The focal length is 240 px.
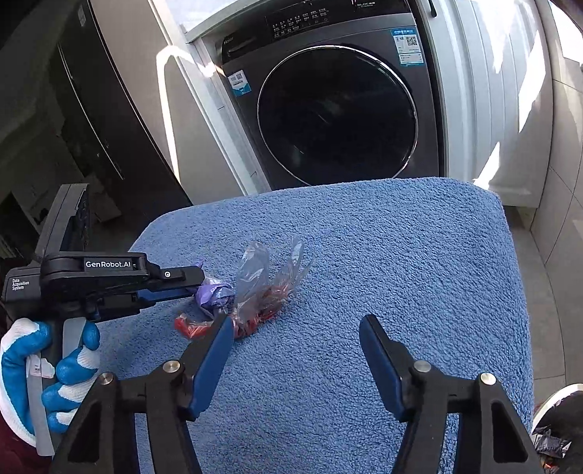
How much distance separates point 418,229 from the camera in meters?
0.199

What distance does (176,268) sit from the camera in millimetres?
193

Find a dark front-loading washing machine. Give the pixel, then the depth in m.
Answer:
(335, 109), 0.601 m

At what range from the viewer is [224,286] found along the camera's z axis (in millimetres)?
209

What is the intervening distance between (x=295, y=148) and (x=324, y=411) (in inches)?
28.96

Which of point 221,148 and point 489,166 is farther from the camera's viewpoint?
point 221,148

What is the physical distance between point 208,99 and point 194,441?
87.2 centimetres

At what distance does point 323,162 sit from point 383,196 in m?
0.525

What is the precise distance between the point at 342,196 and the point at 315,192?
4.2 centimetres

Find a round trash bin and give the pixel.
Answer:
[571,427]

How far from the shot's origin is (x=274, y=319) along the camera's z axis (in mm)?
186

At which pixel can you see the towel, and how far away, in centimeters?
(379, 258), 19.3 centimeters

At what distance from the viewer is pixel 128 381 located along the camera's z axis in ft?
0.200

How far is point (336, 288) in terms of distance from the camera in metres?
0.188

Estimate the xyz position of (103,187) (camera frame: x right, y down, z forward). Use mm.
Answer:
(-1405, -405, 1385)

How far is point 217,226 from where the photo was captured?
0.331 meters

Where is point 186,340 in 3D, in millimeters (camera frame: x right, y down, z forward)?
(-101, 96, 198)

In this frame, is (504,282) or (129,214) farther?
(129,214)

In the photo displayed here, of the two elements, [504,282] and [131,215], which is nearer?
[504,282]

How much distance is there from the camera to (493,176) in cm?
56.0
